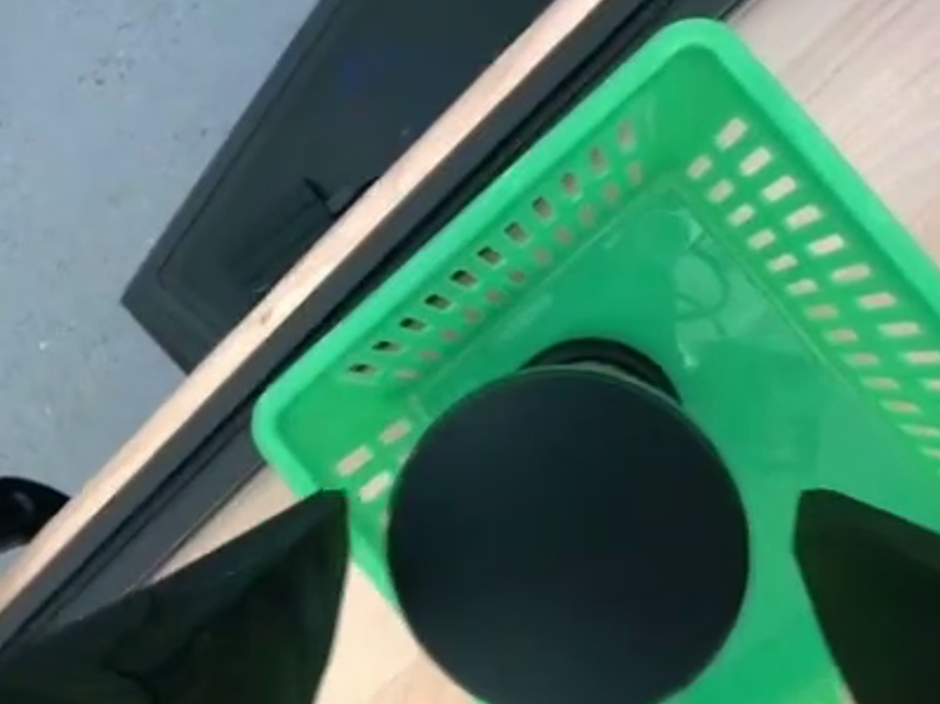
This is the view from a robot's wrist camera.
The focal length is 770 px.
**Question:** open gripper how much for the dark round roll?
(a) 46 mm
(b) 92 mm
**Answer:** (a) 46 mm

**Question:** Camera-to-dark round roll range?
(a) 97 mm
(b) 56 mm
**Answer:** (a) 97 mm

